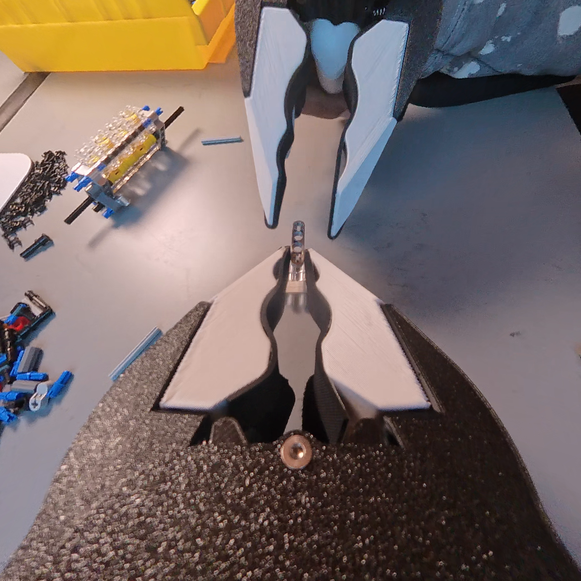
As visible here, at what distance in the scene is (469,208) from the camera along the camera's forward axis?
19.5cm

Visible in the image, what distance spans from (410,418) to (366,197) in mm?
186

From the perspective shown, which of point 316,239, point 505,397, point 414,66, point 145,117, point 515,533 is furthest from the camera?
point 145,117

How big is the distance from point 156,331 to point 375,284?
0.15 metres

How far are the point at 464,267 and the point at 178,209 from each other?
22.6cm

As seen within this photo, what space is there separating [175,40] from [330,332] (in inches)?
14.80

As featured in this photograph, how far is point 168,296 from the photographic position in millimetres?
199

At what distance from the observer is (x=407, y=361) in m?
0.07

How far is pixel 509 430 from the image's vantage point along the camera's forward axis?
0.14 m

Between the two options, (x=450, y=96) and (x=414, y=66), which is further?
(x=450, y=96)

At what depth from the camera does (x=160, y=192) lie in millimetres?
244

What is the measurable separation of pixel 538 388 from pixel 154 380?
0.614 ft

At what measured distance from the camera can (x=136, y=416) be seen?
0.06 meters

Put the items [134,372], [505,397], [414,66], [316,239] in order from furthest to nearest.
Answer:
1. [316,239]
2. [505,397]
3. [414,66]
4. [134,372]

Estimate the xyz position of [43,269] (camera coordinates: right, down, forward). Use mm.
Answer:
(-197, -17, 224)

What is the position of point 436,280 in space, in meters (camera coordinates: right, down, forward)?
(0.098, -0.007, 0.176)

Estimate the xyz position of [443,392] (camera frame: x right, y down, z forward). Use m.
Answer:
(0.038, 0.025, 0.067)

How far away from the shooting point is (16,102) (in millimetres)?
339

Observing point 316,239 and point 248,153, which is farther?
point 248,153

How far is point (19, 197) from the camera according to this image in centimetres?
26.0

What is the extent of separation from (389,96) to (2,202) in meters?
0.34

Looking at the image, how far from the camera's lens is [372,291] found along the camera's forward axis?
18.0cm

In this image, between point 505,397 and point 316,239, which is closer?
point 505,397
